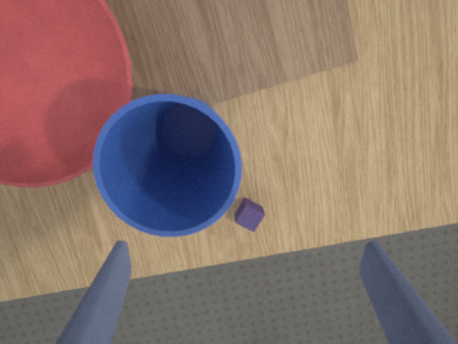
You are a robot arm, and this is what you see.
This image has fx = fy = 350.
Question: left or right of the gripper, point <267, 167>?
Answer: right

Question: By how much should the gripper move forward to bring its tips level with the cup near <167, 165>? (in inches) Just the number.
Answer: 5

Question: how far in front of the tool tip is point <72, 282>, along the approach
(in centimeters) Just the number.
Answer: 14

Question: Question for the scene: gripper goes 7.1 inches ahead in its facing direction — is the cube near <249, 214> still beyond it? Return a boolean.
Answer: false

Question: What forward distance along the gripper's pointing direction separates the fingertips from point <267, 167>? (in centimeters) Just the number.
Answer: 17

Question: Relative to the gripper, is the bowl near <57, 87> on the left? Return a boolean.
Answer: true

